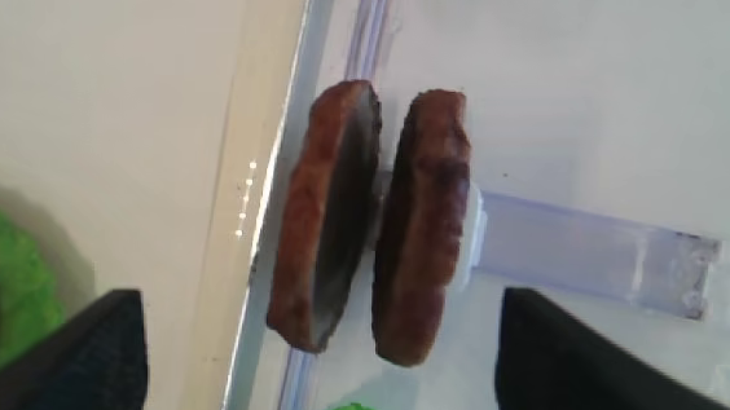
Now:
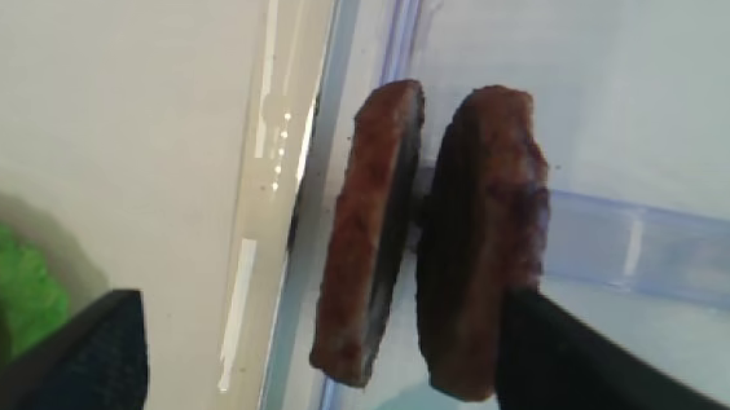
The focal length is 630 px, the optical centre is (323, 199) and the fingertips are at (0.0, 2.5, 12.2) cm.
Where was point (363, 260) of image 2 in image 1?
[311, 224]
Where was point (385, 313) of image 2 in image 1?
[343, 296]
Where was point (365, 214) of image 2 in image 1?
[313, 183]
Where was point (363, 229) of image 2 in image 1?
[311, 197]
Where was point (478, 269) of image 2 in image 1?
[409, 233]
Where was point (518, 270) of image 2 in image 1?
[441, 232]
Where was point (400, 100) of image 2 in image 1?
[349, 91]
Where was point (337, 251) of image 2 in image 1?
[289, 217]
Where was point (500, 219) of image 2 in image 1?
[426, 188]
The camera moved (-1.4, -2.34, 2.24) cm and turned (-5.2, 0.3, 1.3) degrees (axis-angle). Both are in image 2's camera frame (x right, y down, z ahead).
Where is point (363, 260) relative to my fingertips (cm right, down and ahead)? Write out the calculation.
Same point in image 1: (311, 224)
Lens distortion: small
Corrected for the turn = (311, 224) rotated by (5.2, -0.3, -1.3) degrees = (308, 167)
Shift in y = 167 - 260 = -93 px
Pixels from centre = 167 - 199 = -32 px
Depth = (focal length × move down - pixels from centre × move ahead) / shift = (630 × (-2.34) - (-32) × 2.24) / (-93) = (-1474.2 - (-71.68)) / (-93) = -1402.52 / (-93) = 15.1 cm
Right of the camera = (x - centre x) × depth / focal length = (363 - 323) × 15.1 / 630 = 1.0 cm
Down from the camera = (y - centre y) × depth / focal length = (260 - 199) × 15.1 / 630 = 1.5 cm
Offset = (right, down, depth) - fingertips = (1.0, 1.5, 15.1) - (0.0, 2.5, 12.2) = (1.0, -1.0, 2.9) cm
If I closed now, would that point be between the fingertips? no
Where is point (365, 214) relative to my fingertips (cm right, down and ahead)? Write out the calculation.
Same point in image 1: (313, 183)
Lens distortion: small
Corrected for the turn = (313, 183) rotated by (5.2, -0.3, -1.3) degrees = (309, 126)
Shift in y = 126 - 214 = -88 px
Pixels from centre = 126 - 199 = -73 px
Depth = (focal length × move down - pixels from centre × move ahead) / shift = (630 × (-2.34) - (-73) × 2.24) / (-88) = (-1474.2 - (-163.52)) / (-88) = -1310.68 / (-88) = 14.9 cm
Right of the camera = (x - centre x) × depth / focal length = (365 - 323) × 14.9 / 630 = 1.0 cm
Down from the camera = (y - centre y) × depth / focal length = (214 - 199) × 14.9 / 630 = 0.4 cm
Offset = (right, down, depth) - fingertips = (1.0, 0.4, 14.9) - (0.0, 2.5, 12.2) = (1.0, -2.1, 2.7) cm
If I closed now, would that point be between the fingertips? no
